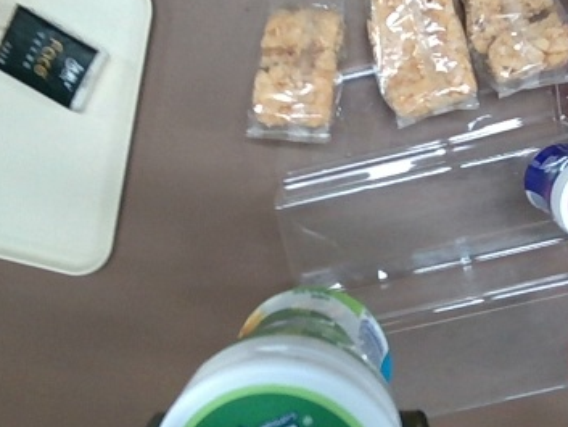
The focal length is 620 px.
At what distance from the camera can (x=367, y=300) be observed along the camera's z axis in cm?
55.3

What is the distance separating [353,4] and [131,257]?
0.291m

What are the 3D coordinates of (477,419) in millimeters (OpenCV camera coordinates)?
(182, 195, 569)

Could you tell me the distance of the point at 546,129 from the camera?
19.90 inches

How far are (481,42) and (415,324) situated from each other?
0.250 metres

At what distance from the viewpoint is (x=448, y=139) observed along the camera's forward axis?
20.40 inches

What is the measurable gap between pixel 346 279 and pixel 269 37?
0.216 metres

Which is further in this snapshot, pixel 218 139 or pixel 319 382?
pixel 218 139

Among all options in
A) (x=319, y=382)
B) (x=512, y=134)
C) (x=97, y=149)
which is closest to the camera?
(x=319, y=382)

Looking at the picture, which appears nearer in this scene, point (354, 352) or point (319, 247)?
point (354, 352)

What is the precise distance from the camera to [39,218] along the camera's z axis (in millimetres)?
563

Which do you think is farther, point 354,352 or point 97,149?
point 97,149

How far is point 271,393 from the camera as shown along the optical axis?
12.2 cm

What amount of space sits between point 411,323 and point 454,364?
0.058 metres

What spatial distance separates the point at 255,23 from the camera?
51.6 cm

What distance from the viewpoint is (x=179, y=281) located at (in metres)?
0.566

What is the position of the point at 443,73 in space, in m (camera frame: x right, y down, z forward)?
(0.121, -0.106, 0.462)

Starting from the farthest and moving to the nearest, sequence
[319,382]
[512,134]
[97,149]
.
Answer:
[97,149]
[512,134]
[319,382]

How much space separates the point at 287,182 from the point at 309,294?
0.331 metres

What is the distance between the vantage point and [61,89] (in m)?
0.510

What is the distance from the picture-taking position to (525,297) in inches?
21.26

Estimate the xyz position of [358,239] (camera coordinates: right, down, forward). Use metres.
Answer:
(0.066, 0.023, 0.543)

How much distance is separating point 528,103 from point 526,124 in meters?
0.017
